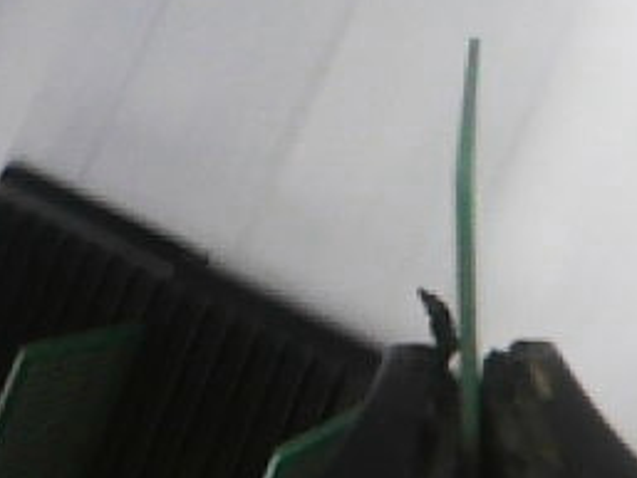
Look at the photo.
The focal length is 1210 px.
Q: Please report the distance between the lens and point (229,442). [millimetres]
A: 327 millimetres.
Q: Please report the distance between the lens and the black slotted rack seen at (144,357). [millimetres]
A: 346 millimetres.
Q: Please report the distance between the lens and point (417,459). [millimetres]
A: 100 millimetres.
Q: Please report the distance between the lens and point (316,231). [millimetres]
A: 369 millimetres.
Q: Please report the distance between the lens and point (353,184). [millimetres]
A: 366 millimetres.
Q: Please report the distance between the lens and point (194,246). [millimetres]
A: 390 millimetres.
